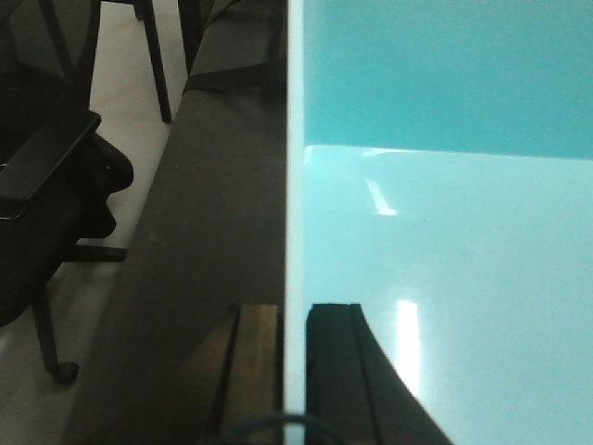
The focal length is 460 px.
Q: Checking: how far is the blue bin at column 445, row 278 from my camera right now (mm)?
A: approximately 210 mm
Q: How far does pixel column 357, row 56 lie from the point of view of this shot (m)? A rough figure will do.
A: approximately 0.21 m
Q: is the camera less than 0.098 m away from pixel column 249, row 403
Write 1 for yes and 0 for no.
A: 1
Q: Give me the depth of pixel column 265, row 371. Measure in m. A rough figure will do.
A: approximately 0.08 m
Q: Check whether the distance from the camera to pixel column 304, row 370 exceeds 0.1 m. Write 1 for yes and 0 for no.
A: 0
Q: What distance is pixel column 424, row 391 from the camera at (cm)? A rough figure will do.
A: approximately 19 cm
